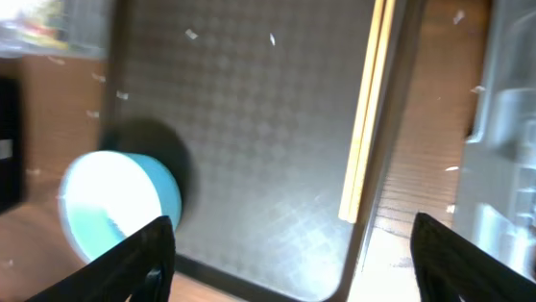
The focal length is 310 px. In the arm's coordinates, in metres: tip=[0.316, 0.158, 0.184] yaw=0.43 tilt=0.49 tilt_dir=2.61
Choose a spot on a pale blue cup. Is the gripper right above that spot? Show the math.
Pale blue cup: pixel (118, 189)
Going straight down, the gripper lands at: (358, 161)
Error right in the picture ≈ -0.253 m
Error up in the picture ≈ -0.041 m
Picture right, in the arm's axes = (cos(yaw), sin(yaw)) = (cos(0.43), sin(0.43)) = (0.909, 0.417)
Picture up, in the arm's axes = (-sin(yaw), cos(yaw)) = (-0.417, 0.909)
Move = error right * picture right + error up * picture up = -0.253 * (0.909, 0.417) + (-0.041) * (-0.417, 0.909) = (-0.213, -0.143) m
New position = tip + move = (0.316, 0.158) + (-0.213, -0.143) = (0.103, 0.015) m
Distance to move = sqrt((-0.213)^2 + (-0.143)^2) = 0.257 m
Lined up (within 0.02 m)? 0.257 >= 0.02, so no
